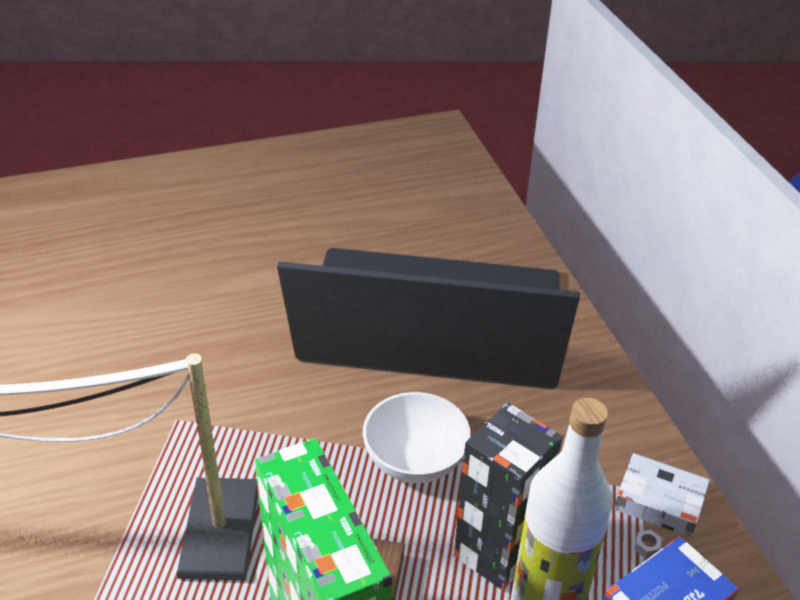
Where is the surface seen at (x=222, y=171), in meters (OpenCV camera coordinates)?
(-0.288, -0.208, 1.638)

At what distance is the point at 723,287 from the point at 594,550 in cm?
57.5

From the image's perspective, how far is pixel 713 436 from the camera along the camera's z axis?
1.485 meters

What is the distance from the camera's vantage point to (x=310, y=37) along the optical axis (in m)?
3.568

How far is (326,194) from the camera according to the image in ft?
5.240

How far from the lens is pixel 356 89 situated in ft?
11.440

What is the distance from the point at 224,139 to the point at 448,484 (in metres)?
2.272

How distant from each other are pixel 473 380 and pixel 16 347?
1.968 ft

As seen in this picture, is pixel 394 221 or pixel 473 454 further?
pixel 394 221

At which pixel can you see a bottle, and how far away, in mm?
(566,515), 900 mm

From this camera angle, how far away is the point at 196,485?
44.98 inches

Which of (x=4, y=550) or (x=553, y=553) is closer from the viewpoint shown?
(x=553, y=553)

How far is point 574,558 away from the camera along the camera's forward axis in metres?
0.934

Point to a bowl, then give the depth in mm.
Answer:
(416,436), 1217 mm

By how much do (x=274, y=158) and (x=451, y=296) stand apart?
63.6 centimetres

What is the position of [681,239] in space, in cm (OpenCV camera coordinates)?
(40.9, -8.8, 146.7)

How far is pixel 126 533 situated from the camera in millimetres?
1110

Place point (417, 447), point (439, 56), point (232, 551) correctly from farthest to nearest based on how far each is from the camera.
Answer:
point (439, 56) > point (417, 447) > point (232, 551)

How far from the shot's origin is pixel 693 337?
1.487 meters
